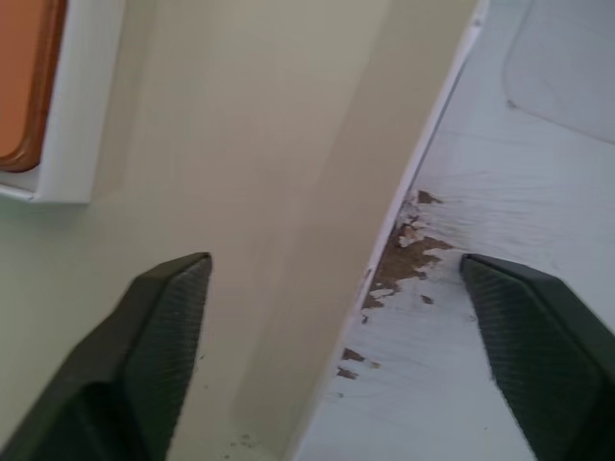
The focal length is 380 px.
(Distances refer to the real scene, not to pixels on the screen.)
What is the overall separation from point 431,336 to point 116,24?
0.429 feet

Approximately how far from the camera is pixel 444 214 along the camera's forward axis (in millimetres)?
105

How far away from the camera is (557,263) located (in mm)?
103

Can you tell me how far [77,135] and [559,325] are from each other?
0.416 feet

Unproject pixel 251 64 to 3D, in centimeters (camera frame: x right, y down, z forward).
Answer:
(-1.5, -4.9, 11.1)

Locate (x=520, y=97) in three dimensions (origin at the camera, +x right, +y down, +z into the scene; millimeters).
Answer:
(59, -36, 102)

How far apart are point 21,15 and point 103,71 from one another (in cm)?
2.2

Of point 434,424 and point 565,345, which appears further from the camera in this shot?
point 434,424

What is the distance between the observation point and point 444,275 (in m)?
0.11

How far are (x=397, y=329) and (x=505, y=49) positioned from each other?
0.271ft

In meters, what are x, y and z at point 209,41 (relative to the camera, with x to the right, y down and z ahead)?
(-0.028, -0.056, 0.112)

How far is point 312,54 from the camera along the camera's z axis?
4.27 inches

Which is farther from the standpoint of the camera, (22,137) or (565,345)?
(22,137)

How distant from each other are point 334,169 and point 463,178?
0.117 ft

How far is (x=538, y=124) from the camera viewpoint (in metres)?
0.10

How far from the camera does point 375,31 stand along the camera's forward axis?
10.6 centimetres

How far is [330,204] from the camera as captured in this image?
110mm

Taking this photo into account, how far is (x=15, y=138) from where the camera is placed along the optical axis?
0.10m

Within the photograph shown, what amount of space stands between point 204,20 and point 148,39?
0.72 inches

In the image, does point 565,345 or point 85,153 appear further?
point 85,153

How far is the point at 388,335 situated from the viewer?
10.9 centimetres
